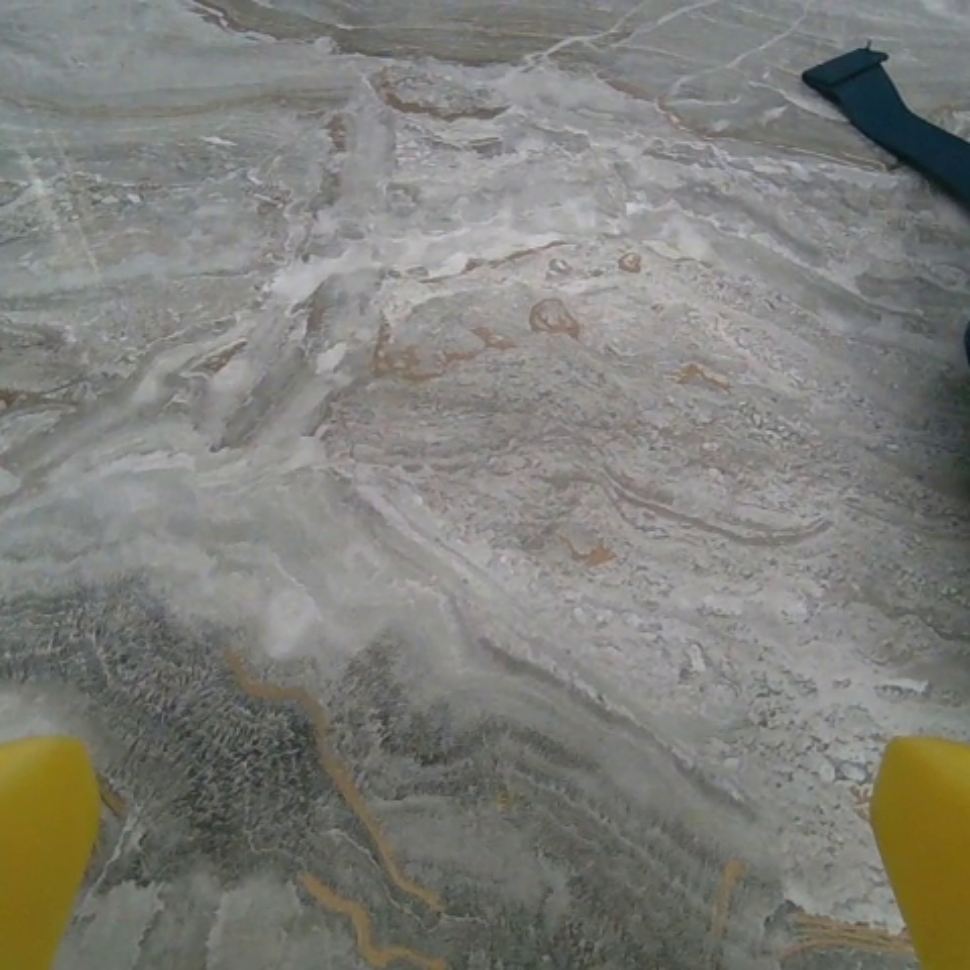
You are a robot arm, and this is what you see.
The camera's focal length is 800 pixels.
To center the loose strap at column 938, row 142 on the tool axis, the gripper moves 15.8 centimeters to the right and 5.9 centimeters up.
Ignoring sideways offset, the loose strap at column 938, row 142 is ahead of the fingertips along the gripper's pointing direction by 22.3 centimeters.
